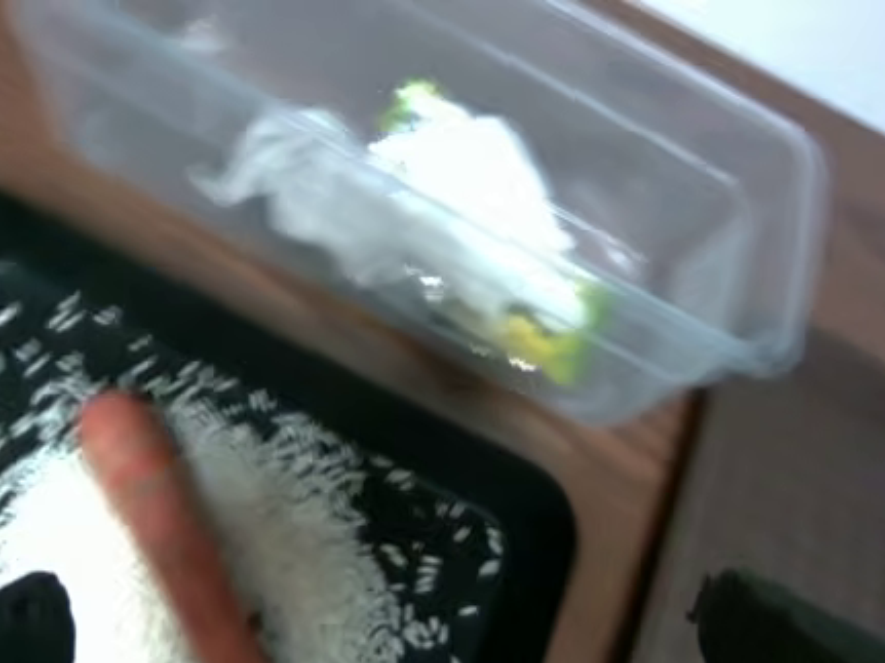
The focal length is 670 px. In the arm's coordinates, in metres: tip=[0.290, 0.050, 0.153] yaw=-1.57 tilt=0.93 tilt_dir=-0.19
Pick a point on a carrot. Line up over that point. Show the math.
Carrot: pixel (183, 565)
Where the gripper would land: (267, 653)
Error right in the picture ≈ -0.031 m
Error up in the picture ≈ 0.026 m
Picture right, in the arm's axes = (cos(yaw), sin(yaw)) = (cos(-1.57), sin(-1.57)) = (0.001, -1.000)
Picture up, in the arm's axes = (-sin(yaw), cos(yaw)) = (1.000, 0.001)
Move = error right × picture right + error up × picture up = -0.031 × (0.001, -1.000) + 0.026 × (1.000, 0.001) = (0.026, 0.031) m
Target = tip + move = (0.290, 0.050) + (0.026, 0.031) = (0.316, 0.081) m
Distance to move = √(0.026² + 0.031²) = 0.040 m
Lined up already (within 0.02 m)? 0.040 ≥ 0.02, so no
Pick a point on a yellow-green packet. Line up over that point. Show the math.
Yellow-green packet: pixel (563, 337)
Where the gripper would land: (267, 653)
Error right in the picture ≈ 0.103 m
Error up in the picture ≈ 0.116 m
Picture right, in the arm's axes = (cos(yaw), sin(yaw)) = (cos(-1.57), sin(-1.57)) = (0.001, -1.000)
Picture up, in the arm's axes = (-sin(yaw), cos(yaw)) = (1.000, 0.001)
Move = error right × picture right + error up × picture up = 0.103 × (0.001, -1.000) + 0.116 × (1.000, 0.001) = (0.116, -0.103) m
Target = tip + move = (0.290, 0.050) + (0.116, -0.103) = (0.406, -0.053) m
Distance to move = √(0.116² + (-0.103)²) = 0.155 m
Lined up already (within 0.02 m)? 0.155 ≥ 0.02, so no
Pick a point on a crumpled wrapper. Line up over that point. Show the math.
Crumpled wrapper: pixel (335, 185)
Where the gripper would land: (267, 653)
Error right in the picture ≈ 0.006 m
Error up in the picture ≈ 0.158 m
Picture right, in the arm's axes = (cos(yaw), sin(yaw)) = (cos(-1.57), sin(-1.57)) = (0.001, -1.000)
Picture up, in the arm's axes = (-sin(yaw), cos(yaw)) = (1.000, 0.001)
Move = error right × picture right + error up × picture up = 0.006 × (0.001, -1.000) + 0.158 × (1.000, 0.001) = (0.158, -0.006) m
Target = tip + move = (0.290, 0.050) + (0.158, -0.006) = (0.448, 0.044) m
Distance to move = √(0.158² + (-0.006)²) = 0.158 m
Lined up already (within 0.02 m)? 0.158 ≥ 0.02, so no
